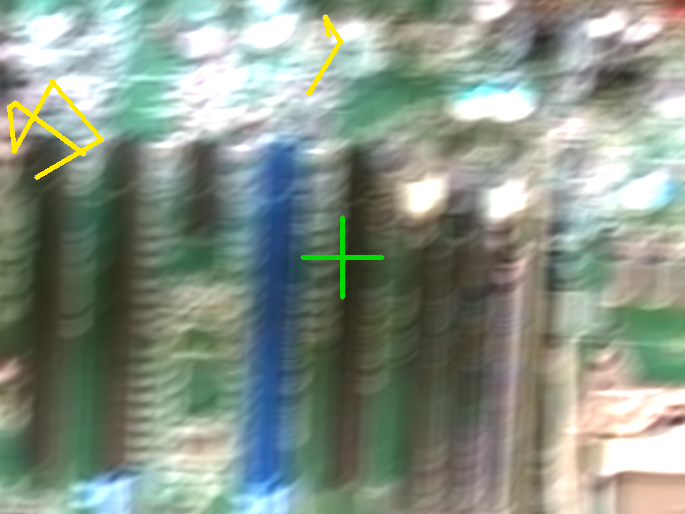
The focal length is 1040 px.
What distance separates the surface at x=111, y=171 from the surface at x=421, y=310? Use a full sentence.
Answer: Between the surface at x=111, y=171 and the surface at x=421, y=310, the distance is 3 inches.
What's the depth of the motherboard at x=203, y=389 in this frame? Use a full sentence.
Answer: The motherboard at x=203, y=389 lies at roughly 11 inches from the camera.
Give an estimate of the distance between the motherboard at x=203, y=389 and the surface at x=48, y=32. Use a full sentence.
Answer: A string stretched from the motherboard at x=203, y=389 to the surface at x=48, y=32 would measure 4 inches.
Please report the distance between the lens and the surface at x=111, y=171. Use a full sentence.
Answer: Measured from the camera, the surface at x=111, y=171 is 11 inches away.
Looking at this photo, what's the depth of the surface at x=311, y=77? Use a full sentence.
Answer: The estimated depth of the surface at x=311, y=77 from the camera is 11 inches.
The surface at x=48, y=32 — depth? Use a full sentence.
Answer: The surface at x=48, y=32 is at a depth of 11 inches.
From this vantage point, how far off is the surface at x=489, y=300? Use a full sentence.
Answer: The camera is separated from the surface at x=489, y=300 by 11 inches.
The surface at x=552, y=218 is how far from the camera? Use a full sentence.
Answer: The surface at x=552, y=218 appears at a camera distance of 10 inches.
